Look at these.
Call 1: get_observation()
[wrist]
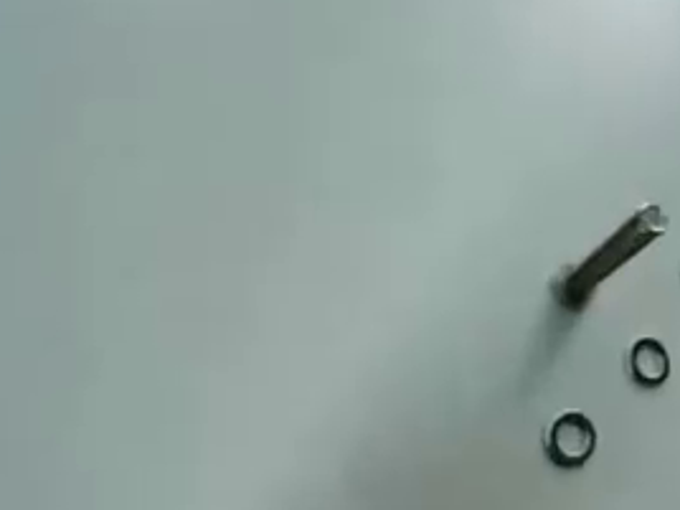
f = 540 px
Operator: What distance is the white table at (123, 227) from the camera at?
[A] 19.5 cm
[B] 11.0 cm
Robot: [A] 19.5 cm
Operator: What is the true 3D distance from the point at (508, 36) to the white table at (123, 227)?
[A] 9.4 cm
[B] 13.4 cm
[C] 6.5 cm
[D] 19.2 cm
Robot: [D] 19.2 cm
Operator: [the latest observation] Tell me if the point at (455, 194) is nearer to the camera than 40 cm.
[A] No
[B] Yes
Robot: [B] Yes
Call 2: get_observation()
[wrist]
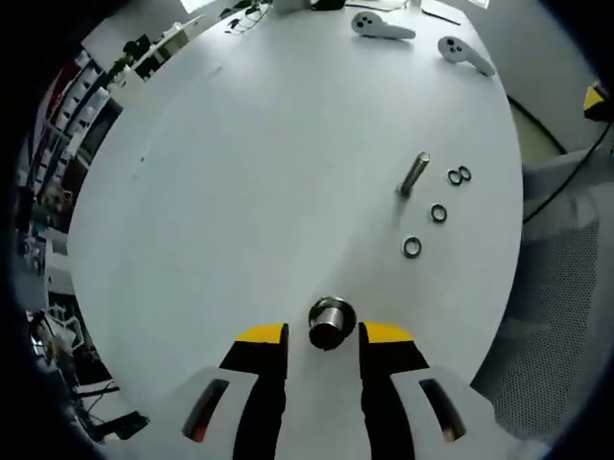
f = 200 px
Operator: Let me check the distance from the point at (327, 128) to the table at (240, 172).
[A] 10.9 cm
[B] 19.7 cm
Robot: [A] 10.9 cm
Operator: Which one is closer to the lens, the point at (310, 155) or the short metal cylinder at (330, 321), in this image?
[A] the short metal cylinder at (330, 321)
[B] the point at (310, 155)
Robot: [A] the short metal cylinder at (330, 321)
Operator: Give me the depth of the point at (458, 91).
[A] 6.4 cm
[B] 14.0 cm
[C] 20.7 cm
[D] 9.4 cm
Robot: [C] 20.7 cm
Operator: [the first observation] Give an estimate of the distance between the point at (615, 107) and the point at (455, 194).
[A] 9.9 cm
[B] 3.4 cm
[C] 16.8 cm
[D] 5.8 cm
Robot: [A] 9.9 cm
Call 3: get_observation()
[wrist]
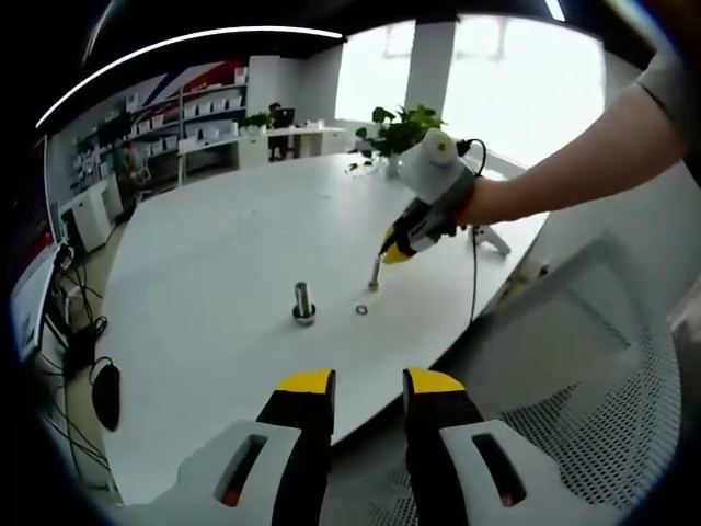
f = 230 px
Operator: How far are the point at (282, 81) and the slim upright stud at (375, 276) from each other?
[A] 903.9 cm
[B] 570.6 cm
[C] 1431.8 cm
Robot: [B] 570.6 cm
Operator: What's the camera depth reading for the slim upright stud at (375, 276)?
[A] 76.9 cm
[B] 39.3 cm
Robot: [B] 39.3 cm
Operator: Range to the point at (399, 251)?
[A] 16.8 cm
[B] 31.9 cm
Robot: [B] 31.9 cm
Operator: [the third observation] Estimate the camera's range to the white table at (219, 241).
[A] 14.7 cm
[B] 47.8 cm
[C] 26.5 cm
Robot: [B] 47.8 cm
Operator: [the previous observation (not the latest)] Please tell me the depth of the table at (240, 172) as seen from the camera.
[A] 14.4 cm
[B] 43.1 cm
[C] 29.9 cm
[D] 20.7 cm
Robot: [D] 20.7 cm
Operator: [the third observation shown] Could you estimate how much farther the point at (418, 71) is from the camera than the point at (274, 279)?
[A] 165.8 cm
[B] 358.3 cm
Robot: [A] 165.8 cm
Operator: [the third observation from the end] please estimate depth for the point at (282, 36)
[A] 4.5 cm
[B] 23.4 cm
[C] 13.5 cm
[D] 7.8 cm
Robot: [B] 23.4 cm
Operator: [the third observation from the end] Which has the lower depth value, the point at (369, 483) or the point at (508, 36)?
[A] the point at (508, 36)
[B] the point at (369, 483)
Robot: [B] the point at (369, 483)
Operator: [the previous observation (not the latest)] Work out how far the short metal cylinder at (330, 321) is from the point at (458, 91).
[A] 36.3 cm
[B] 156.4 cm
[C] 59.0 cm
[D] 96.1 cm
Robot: [A] 36.3 cm
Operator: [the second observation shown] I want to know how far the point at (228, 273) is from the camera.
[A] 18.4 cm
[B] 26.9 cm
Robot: [A] 18.4 cm
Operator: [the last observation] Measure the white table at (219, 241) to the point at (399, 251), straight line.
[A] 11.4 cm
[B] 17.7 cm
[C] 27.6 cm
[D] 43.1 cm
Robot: [D] 43.1 cm
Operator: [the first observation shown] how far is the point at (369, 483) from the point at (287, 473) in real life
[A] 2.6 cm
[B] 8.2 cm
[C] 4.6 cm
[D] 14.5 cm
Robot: [A] 2.6 cm
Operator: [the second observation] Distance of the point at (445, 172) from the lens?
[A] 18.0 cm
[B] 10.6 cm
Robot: [A] 18.0 cm
